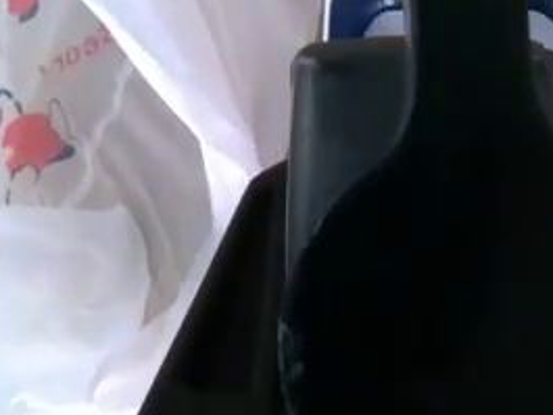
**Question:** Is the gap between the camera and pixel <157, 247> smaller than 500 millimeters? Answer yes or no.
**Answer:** Yes

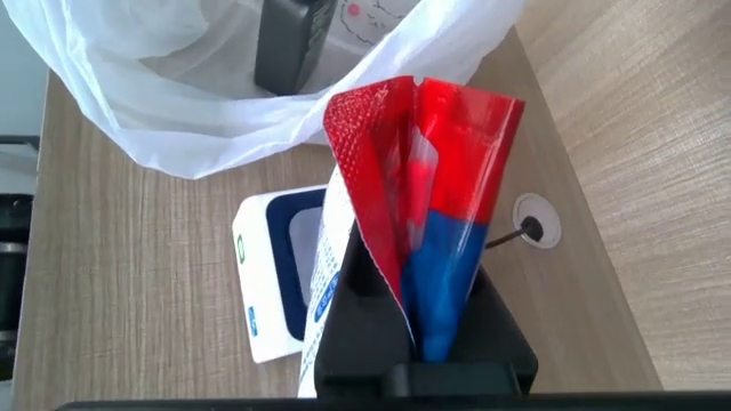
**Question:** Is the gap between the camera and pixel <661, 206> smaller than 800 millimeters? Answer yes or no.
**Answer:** Yes

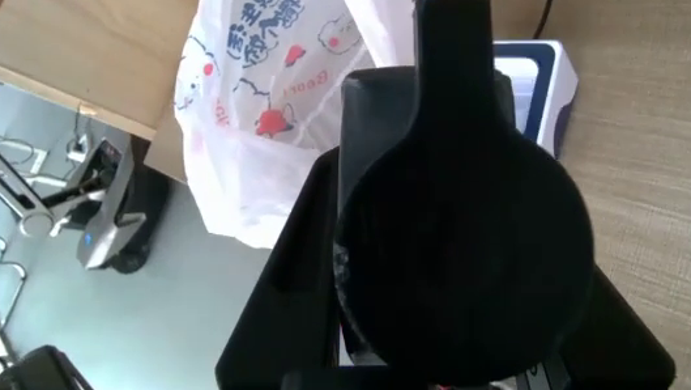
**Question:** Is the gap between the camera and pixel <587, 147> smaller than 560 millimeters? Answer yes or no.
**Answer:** Yes

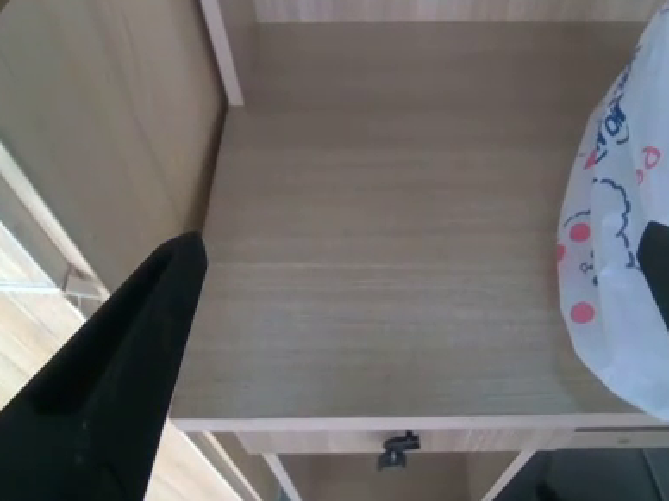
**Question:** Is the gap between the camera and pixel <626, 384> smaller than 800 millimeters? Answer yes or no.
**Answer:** Yes

